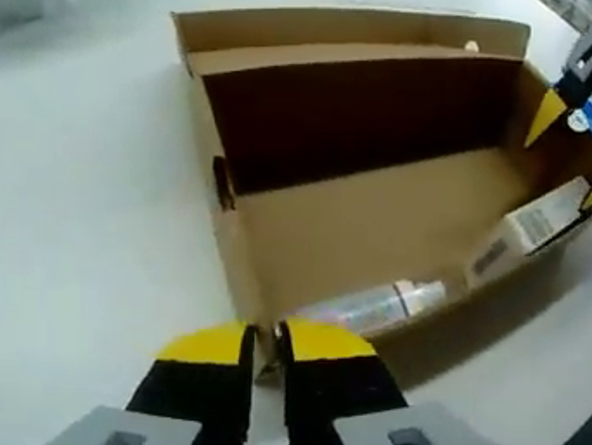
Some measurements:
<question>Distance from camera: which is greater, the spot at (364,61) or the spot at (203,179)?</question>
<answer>The spot at (203,179).</answer>
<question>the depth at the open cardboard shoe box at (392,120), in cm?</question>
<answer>About 26.8 cm.</answer>
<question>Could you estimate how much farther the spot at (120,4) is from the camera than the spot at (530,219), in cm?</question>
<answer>About 18.6 cm.</answer>
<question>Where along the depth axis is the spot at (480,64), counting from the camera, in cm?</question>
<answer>About 25.3 cm.</answer>
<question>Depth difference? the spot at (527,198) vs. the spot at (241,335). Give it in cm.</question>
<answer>About 19.1 cm.</answer>
